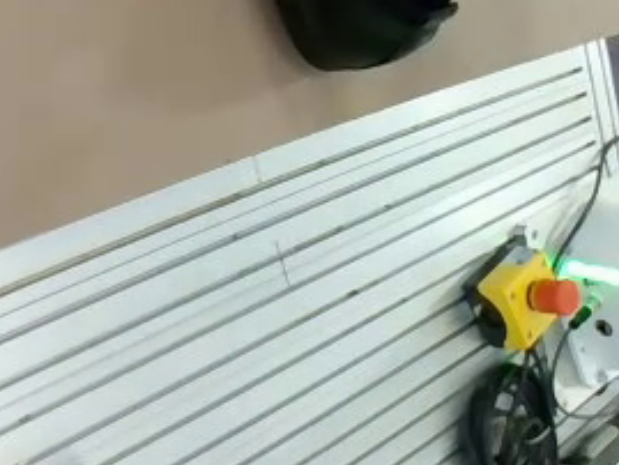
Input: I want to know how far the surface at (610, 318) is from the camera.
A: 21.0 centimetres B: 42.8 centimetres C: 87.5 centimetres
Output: C
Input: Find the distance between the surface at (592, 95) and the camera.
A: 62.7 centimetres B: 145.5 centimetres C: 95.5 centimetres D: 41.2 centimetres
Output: C
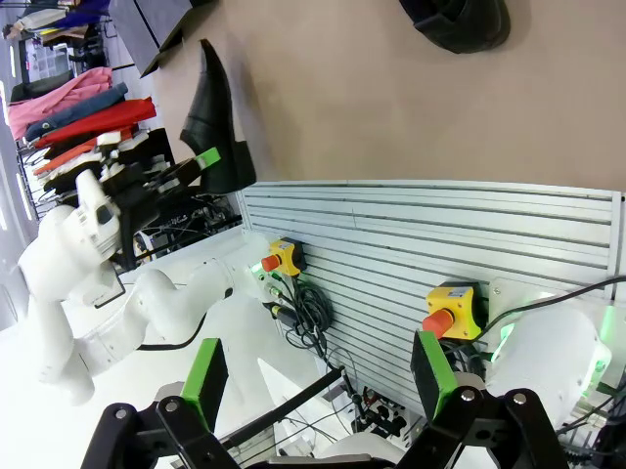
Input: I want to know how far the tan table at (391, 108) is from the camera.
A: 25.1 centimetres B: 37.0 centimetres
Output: B
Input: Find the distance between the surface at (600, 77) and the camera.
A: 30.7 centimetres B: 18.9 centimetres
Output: B
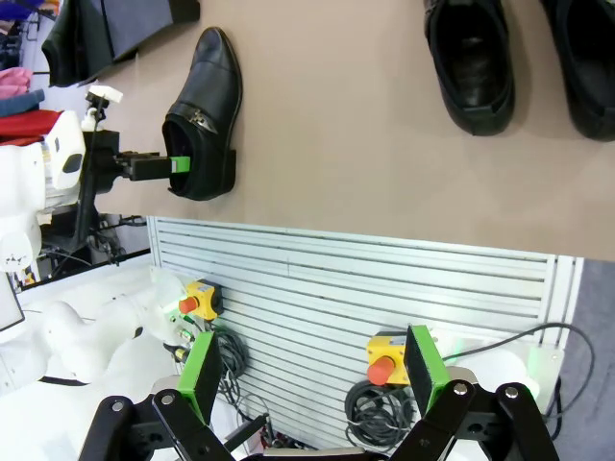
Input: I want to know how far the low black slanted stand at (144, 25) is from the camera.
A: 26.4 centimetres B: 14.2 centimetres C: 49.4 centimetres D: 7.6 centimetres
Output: C
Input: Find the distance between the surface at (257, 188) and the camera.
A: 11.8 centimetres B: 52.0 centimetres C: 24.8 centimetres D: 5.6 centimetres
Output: B
